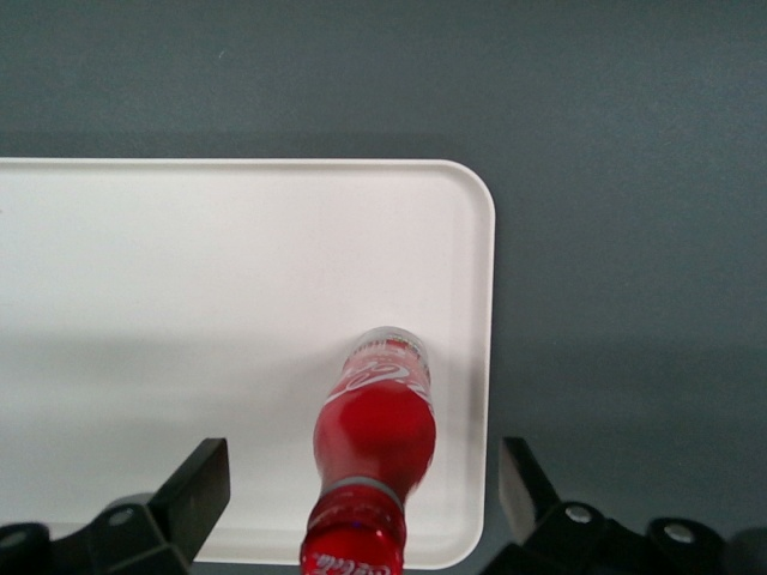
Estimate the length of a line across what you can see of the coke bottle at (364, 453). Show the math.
True size ≈ 4.6 cm
Endpoints: (314, 448), (431, 461)
Size in pixels = √((431 − 314)² + (461 − 448)²) = 118 px
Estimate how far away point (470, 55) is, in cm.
28.3
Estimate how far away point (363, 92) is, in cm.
28.7
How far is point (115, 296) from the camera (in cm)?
30.2
